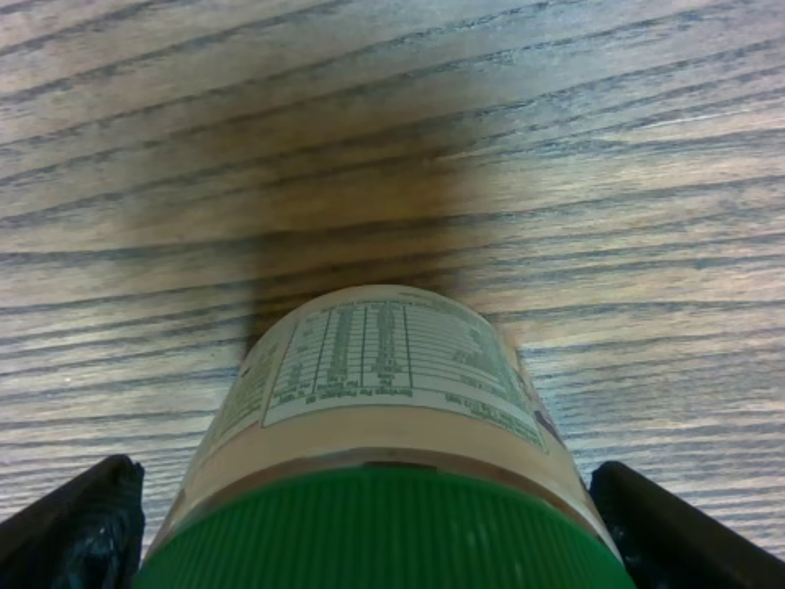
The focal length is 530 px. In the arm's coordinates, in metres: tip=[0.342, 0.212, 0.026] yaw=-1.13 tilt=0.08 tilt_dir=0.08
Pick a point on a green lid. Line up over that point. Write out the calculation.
Green lid: at (378, 526)
Going straight down, the gripper lands at: (376, 394)
Gap right in the picture ≈ 0.000 m
Gap up in the picture ≈ 0.023 m, ignoring height (the point only appears below the landing spot because of the viewpoint)
Picture right, in the arm's axes = (cos(yaw), sin(yaw)) = (cos(-1.13), sin(-1.13)) = (0.427, -0.904)
Picture up, in the arm's axes = (-sin(yaw), cos(yaw)) = (0.904, 0.427)
Move = gap right × picture right + gap up × picture up = 0.000 × (0.427, -0.904) + 0.023 × (0.904, 0.427) = (0.021, 0.010) m
New position = tip + move = (0.342, 0.212) + (0.021, 0.010) = (0.363, 0.222) m
Distance to move = √(0.021² + 0.010²) = 0.023 m
Lined up already (within 0.02 m)? 0.023 ≥ 0.02, so no
